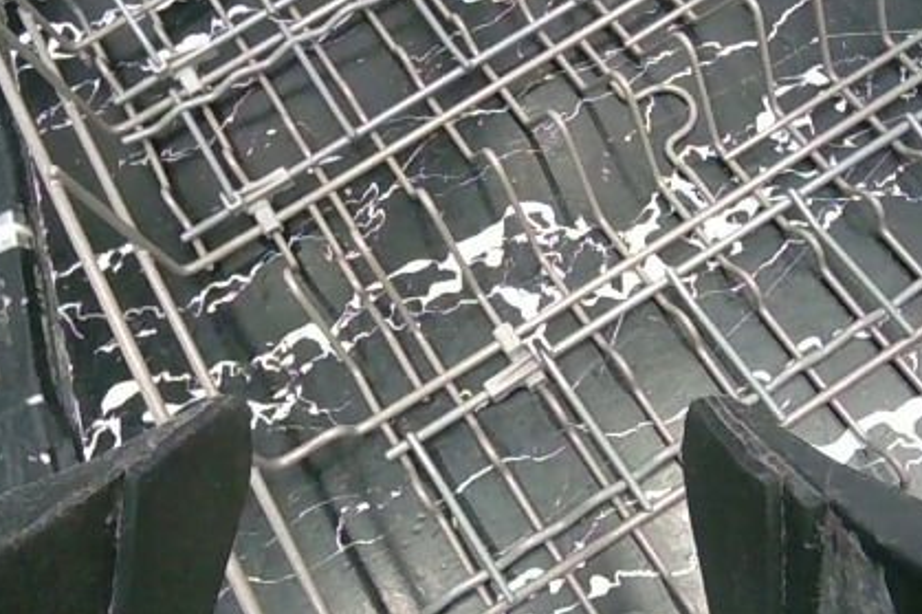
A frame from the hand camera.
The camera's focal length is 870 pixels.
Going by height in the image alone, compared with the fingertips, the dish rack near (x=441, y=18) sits higher.
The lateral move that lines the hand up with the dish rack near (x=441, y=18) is 2.1 cm to the left.
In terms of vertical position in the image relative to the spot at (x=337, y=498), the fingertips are further up.
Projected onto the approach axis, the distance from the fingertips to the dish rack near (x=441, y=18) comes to 27.9 cm.
